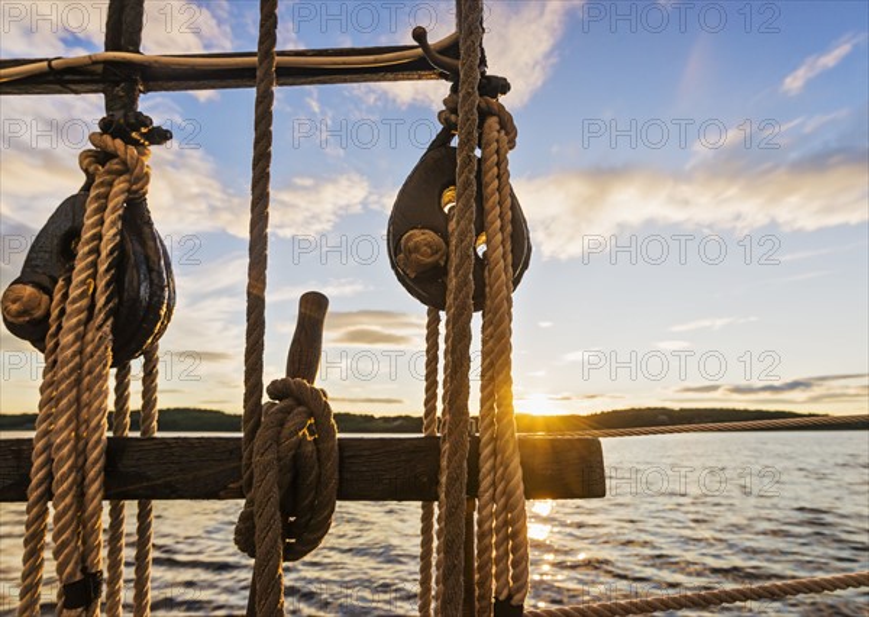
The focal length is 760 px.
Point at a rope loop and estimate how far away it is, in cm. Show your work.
Position in the image: (483, 112)
Endpoints: (443, 107), (514, 123)
Size in the image = sqrt((514 - 443)**2 + (123 - 107)**2) = 73 px
True size ~ 8.7 cm
Depth = focal length * true size / size in the image = 760 * 8.7 / 73 = 90.6 cm
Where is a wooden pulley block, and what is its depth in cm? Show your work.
Position in the image: (433, 231)
Endpoints: (417, 164), (475, 310)
Size in the image = sqrt((475 - 417)**2 + (310 - 164)**2) = 157 px
True size ~ 19.3 cm
Depth = focal length * true size / size in the image = 760 * 19.3 / 157 = 93.4 cm
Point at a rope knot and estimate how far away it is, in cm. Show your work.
Position in the image: (290, 477)
Endpoints: (264, 580), (306, 381)
Size in the image = sqrt((306 - 264)**2 + (580 - 381)**2) = 203 px
True size ~ 21.4 cm
Depth = focal length * true size / size in the image = 760 * 21.4 / 203 = 80.1 cm
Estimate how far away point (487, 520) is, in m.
0.799
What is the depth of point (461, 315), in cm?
82.0
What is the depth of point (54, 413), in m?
0.876
